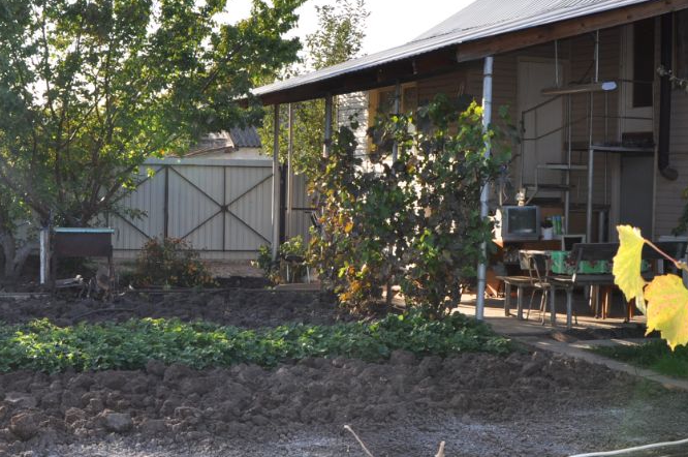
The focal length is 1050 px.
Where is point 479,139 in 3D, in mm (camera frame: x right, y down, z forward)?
(1246, -825, 9749)

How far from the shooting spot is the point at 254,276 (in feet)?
53.3

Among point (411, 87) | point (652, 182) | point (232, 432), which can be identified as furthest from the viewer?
point (411, 87)

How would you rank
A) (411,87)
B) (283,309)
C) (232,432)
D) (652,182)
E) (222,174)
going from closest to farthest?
(232,432) < (283,309) < (652,182) < (411,87) < (222,174)

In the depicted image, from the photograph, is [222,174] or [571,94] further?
[222,174]

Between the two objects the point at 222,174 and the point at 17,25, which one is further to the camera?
the point at 222,174

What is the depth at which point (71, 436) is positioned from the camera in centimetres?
611

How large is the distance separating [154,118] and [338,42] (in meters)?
11.1

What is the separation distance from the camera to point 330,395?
23.9ft

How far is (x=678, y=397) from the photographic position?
7.83 metres

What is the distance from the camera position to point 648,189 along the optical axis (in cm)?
1400

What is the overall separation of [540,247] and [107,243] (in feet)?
17.5

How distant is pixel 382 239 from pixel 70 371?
148 inches

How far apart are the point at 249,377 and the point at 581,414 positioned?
2.32 m

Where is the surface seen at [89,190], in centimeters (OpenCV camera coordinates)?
(-365, -54, 1485)

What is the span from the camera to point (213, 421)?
6.49 m

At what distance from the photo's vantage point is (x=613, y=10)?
1058 centimetres

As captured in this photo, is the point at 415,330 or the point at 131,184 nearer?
the point at 415,330

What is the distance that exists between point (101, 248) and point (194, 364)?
5270 millimetres

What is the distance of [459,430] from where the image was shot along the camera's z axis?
21.9ft

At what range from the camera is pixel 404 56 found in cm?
1107

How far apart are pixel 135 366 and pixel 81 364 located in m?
0.40

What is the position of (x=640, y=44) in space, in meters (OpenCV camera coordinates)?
(3.92, -2.43, 14.12)
